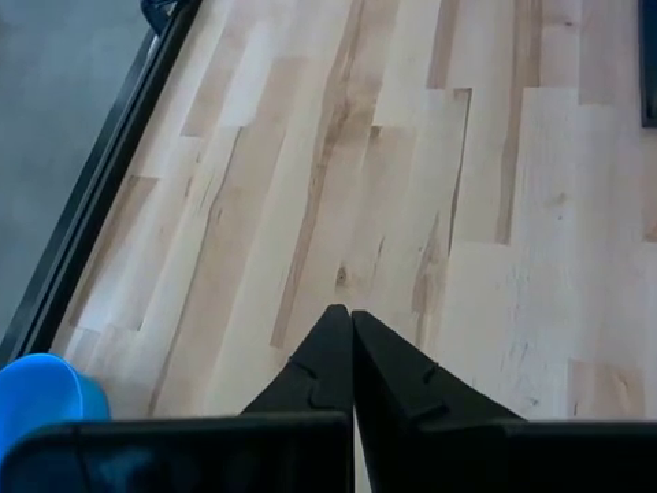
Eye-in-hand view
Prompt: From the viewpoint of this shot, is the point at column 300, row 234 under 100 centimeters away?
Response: yes

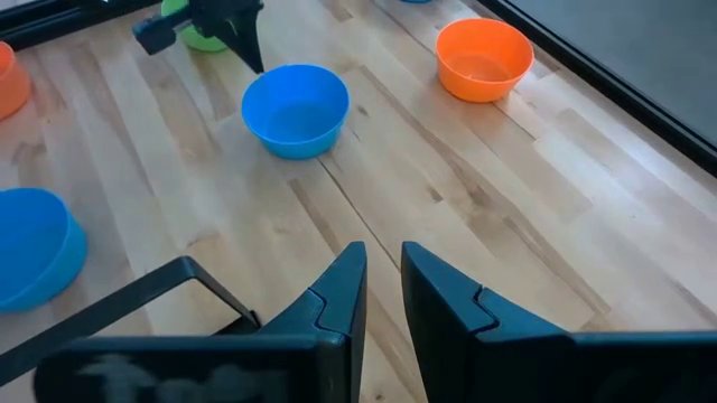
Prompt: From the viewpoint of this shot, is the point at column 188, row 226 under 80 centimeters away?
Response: yes

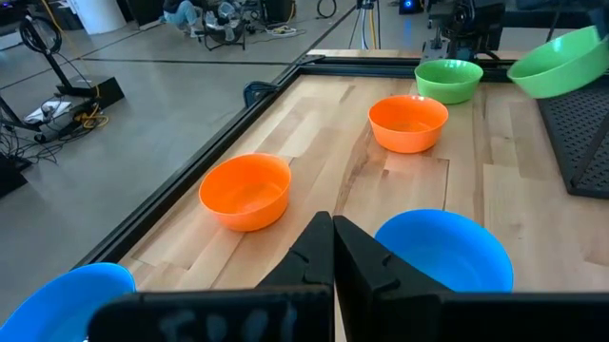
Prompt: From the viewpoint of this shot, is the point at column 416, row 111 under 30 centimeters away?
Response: no

